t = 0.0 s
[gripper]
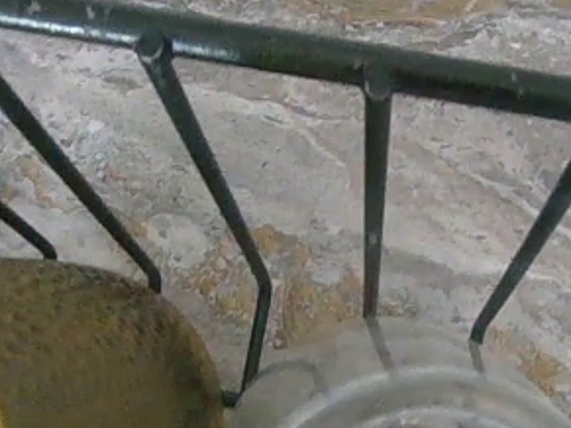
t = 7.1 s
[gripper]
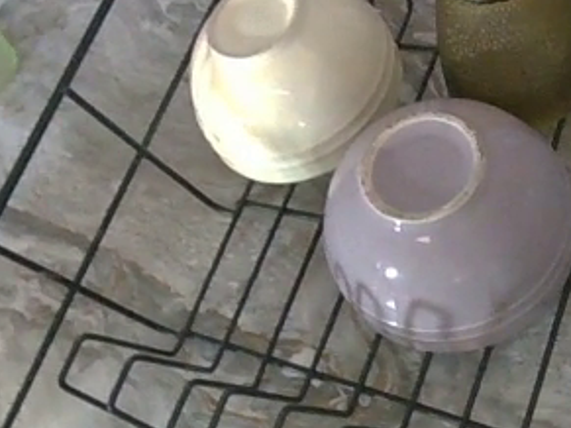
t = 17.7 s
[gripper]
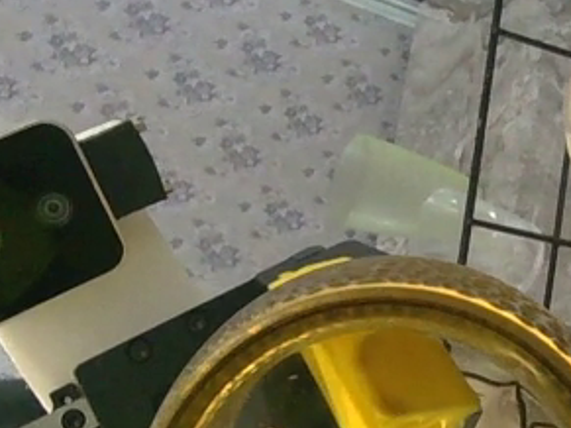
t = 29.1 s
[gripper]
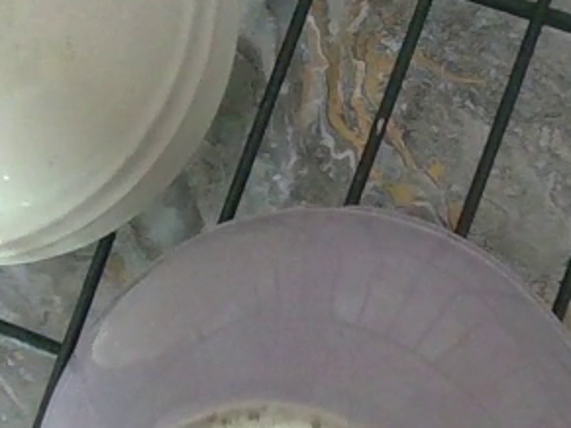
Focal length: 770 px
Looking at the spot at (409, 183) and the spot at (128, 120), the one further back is the spot at (409, 183).
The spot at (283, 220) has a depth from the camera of 13.4 centimeters.
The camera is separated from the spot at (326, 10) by 20.0 centimeters.
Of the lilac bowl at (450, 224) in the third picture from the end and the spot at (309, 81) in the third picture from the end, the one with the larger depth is the spot at (309, 81) in the third picture from the end.
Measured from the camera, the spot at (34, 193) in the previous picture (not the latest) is 19.9 centimeters away.
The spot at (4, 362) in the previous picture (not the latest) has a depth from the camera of 77.4 centimeters.
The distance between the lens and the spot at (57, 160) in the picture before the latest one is 19.9 centimeters.
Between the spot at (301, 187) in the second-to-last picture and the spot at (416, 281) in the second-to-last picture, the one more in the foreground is the spot at (416, 281) in the second-to-last picture.
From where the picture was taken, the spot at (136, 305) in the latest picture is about 13.2 centimeters away.
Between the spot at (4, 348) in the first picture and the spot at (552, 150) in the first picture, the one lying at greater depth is the spot at (552, 150) in the first picture.
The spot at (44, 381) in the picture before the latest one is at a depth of 20.7 centimeters.
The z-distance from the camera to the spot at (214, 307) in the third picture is 20.2 centimeters.
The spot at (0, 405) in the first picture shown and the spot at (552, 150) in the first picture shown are 14.8 centimeters apart.
